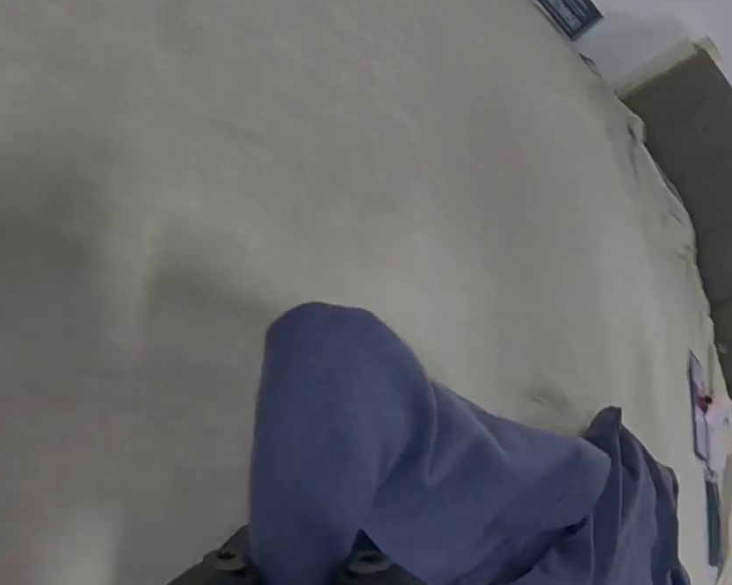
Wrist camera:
> How do the point at (303, 241) and the point at (244, 424) compare, which is closer to the camera? Answer in a sentence.
Looking at the point at (303, 241) and the point at (244, 424), what sits nearer the lens is the point at (244, 424).
> The point at (68, 352) is how far from the camera? Report lengths in metres. Tell me briefly.
The depth of the point at (68, 352) is 0.135 m.
> in the picture how much farther away the point at (648, 0) is than the point at (83, 234)
Report lengths in metres. Answer in a sentence.
From the camera, the point at (648, 0) is more distant than the point at (83, 234) by 0.854 m.
> Can you tell me whether the point at (288, 280) or the point at (675, 202) is closer to the camera? Answer in a sentence.
Out of the point at (288, 280) and the point at (675, 202), closest to the camera is the point at (288, 280).
> How far do you reckon the point at (648, 0) is from the point at (68, 352)? Report lengths in metres. Answer in a sentence.
The point at (68, 352) lies at a distance from the point at (648, 0) of about 1.416 m.
